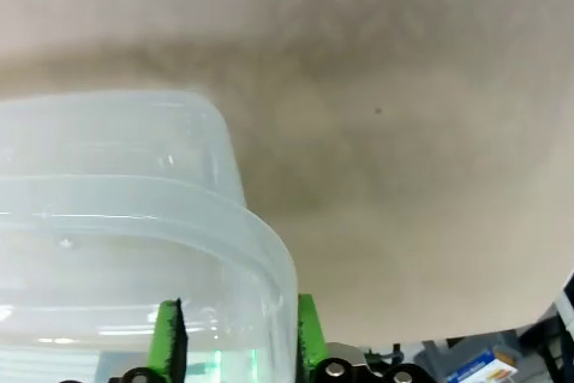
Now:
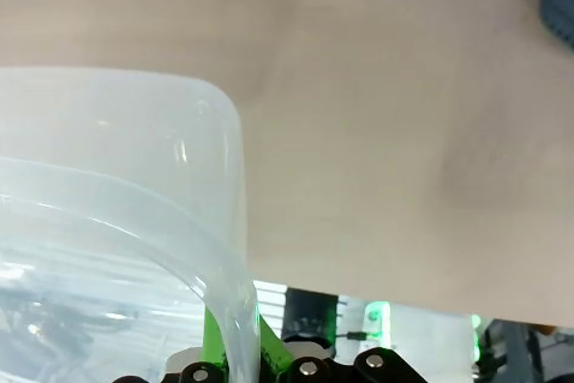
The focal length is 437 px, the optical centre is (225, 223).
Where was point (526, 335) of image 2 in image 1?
hidden
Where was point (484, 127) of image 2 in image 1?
[91, 76]
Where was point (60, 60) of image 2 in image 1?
out of view
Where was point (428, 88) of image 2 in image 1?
out of view
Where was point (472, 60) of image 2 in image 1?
out of view
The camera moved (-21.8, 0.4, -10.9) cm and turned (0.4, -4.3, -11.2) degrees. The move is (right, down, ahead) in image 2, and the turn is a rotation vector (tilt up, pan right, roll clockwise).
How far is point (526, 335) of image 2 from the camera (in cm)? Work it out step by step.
Match in image 1: hidden, so can't triangulate
Estimated depth ~ 141.1 cm
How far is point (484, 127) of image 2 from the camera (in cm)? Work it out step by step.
Match in image 1: (91, 76)
Lens distortion: too large to triangulate
Estimated depth ~ 27.5 cm
